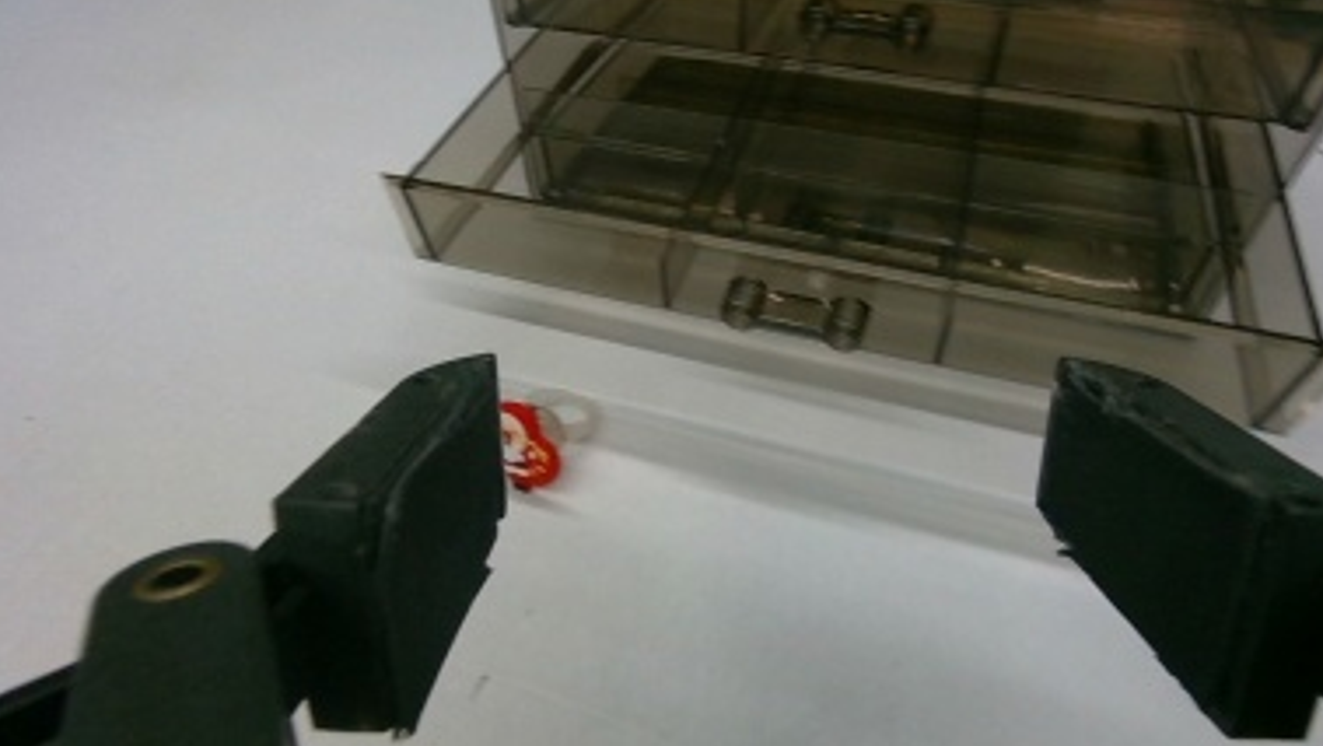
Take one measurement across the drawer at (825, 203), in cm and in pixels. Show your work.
Physical span: about 22.4 cm
Endpoints: (442, 141), (1302, 282)
Span in pixels = sqrt((1302 - 442)^2 + (282 - 141)^2) = 871 px
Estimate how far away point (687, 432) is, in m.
0.217
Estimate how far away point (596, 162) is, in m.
0.265
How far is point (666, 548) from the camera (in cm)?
19.1
